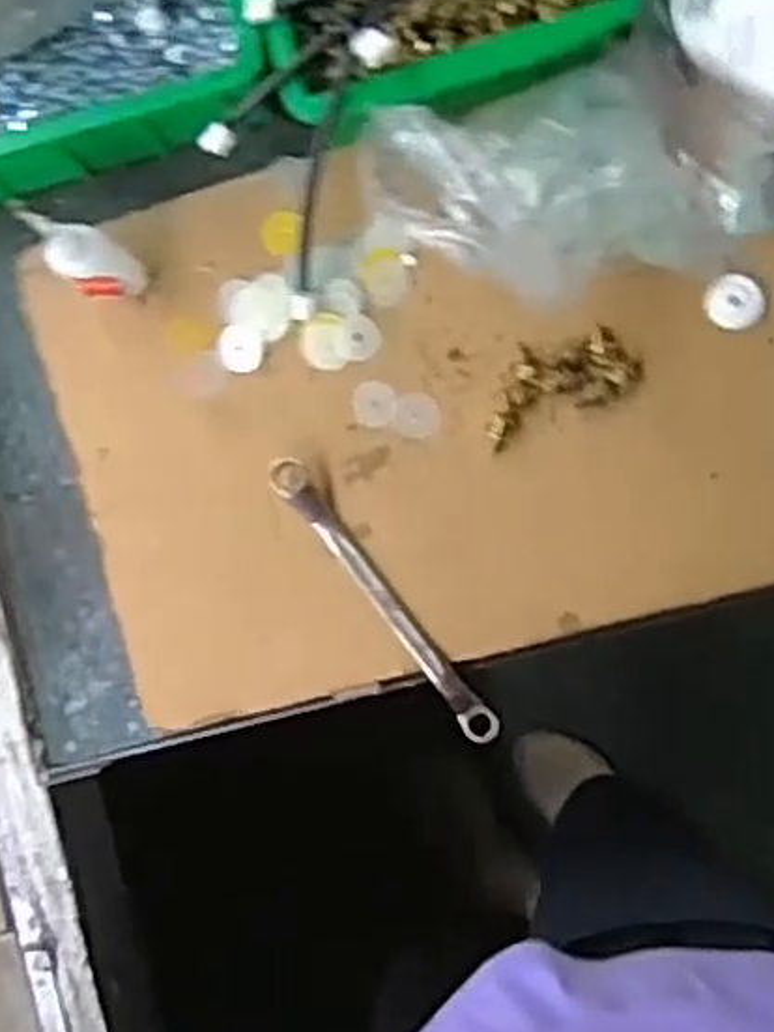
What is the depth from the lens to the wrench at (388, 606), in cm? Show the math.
Edge pixels: (278, 463), (491, 743)
Physical size parallel to the image plane ≈ 19.1 cm
Size in the image = sqrt((491 - 278)^2 + (743 - 463)^2) = 352 px
Focal length ≈ 1150 px
Depth = focal length * physical size / size in the image = 1150 * 19.1 / 352 = 62.4 cm
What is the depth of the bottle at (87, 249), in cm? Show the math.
Edge pixels: (7, 205), (147, 289)
Physical size parallel to the image plane ≈ 8.5 cm
Size in the image = sqrt((147 - 7)^2 + (289 - 205)^2) = 163 px
Depth = focal length * physical size / size in the image = 1150 * 8.5 / 163 = 60.0 cm
